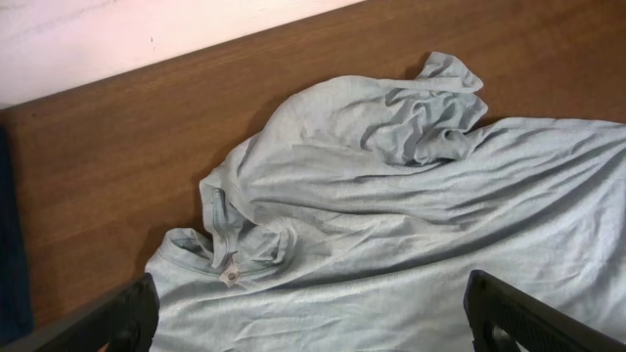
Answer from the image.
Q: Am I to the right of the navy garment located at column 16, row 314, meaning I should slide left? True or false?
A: True.
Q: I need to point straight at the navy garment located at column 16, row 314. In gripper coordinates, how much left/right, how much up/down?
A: Left 25.4 cm; down 15.2 cm.
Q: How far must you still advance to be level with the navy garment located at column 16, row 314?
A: About 11.9 cm.
